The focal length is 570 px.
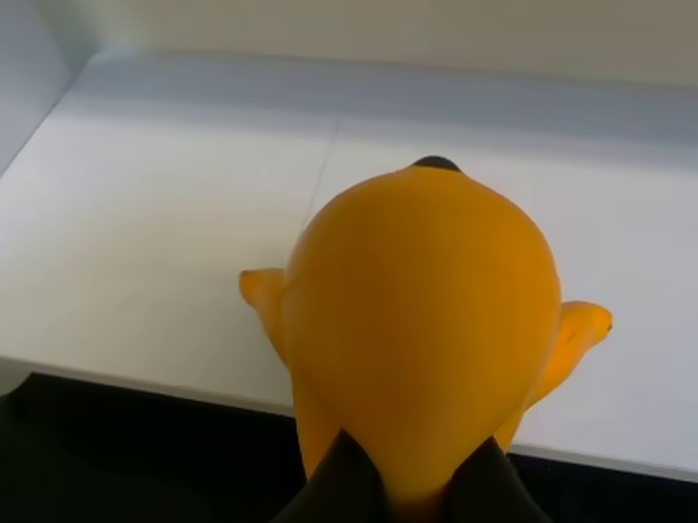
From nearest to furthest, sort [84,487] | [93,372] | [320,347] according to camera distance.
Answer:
1. [320,347]
2. [93,372]
3. [84,487]

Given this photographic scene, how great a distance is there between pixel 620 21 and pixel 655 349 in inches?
6.20

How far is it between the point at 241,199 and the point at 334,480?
0.671 ft

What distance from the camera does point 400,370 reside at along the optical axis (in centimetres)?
7.9

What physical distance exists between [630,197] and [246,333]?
174 mm

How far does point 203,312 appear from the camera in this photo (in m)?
0.23

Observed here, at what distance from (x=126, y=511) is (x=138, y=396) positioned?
0.195 feet

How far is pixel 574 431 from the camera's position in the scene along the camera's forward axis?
18.9cm

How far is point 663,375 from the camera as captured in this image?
19.6 centimetres

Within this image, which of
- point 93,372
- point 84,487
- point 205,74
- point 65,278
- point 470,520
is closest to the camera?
point 470,520

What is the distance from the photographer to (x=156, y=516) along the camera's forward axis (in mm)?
278

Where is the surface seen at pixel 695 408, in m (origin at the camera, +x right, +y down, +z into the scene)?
(0.120, 0.051, 0.188)

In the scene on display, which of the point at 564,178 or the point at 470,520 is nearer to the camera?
the point at 470,520

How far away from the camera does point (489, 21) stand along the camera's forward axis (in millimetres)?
274

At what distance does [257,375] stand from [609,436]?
0.413ft

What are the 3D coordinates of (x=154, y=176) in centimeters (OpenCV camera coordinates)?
(-9.3, -4.1, 27.8)

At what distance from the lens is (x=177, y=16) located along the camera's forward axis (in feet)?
1.04

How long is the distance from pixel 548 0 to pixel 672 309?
15.3 centimetres

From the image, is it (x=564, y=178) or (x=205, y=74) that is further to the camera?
(x=205, y=74)

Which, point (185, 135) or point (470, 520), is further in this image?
point (185, 135)

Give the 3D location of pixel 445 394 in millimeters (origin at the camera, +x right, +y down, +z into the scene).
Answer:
(13, 18, 77)

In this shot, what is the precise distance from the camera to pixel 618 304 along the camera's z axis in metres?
0.21

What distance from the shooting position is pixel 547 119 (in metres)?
0.27
